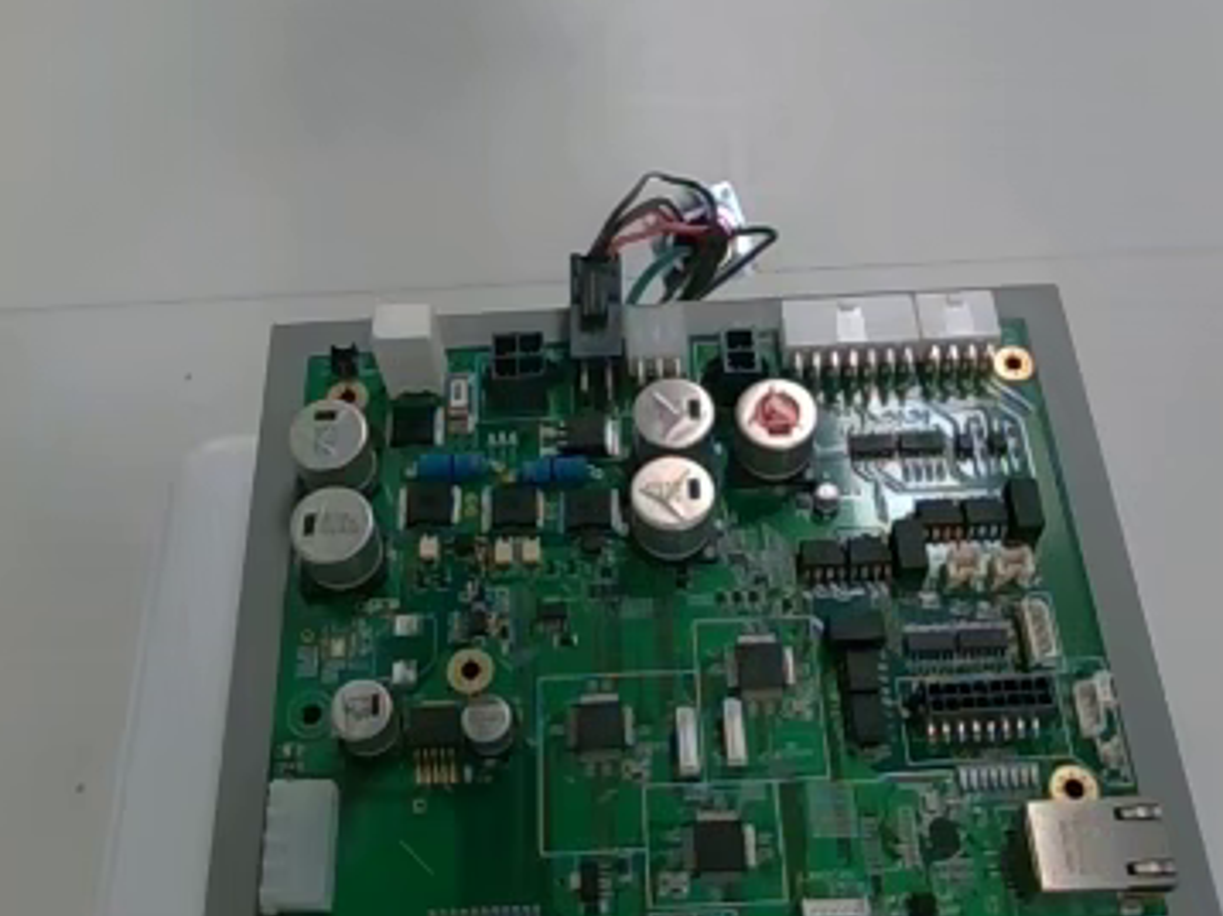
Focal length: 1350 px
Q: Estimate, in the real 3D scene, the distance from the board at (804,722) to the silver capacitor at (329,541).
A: Just about 104 millimeters.
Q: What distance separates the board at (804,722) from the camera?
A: 269 millimeters.
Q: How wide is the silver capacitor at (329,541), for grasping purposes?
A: My estimate is 18 millimeters.
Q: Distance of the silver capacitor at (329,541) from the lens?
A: Somewhere near 279 millimeters.
